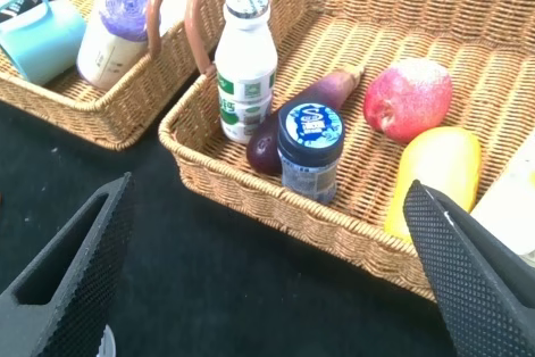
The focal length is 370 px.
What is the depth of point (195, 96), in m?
0.344
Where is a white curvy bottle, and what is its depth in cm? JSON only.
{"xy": [247, 55], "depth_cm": 28.3}
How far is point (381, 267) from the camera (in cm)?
28.0
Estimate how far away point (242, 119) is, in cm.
34.1
